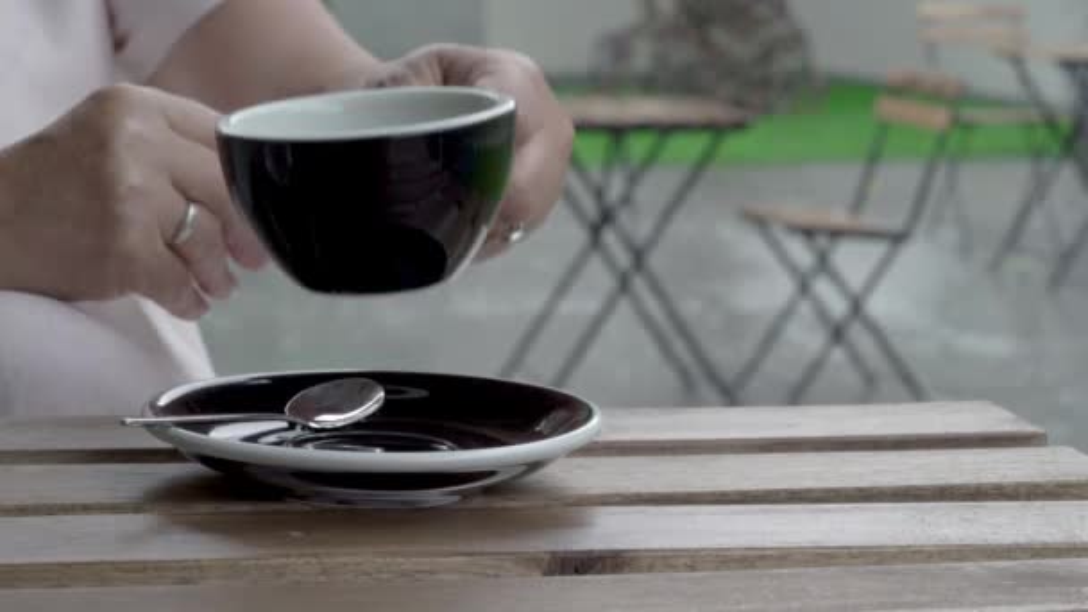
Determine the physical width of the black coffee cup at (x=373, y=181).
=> ~0.09 meters.
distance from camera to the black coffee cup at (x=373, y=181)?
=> ~0.88 meters.
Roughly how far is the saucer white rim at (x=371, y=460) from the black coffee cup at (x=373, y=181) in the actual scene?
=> ~0.09 meters.
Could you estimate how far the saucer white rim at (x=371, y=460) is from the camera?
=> ~0.88 meters.
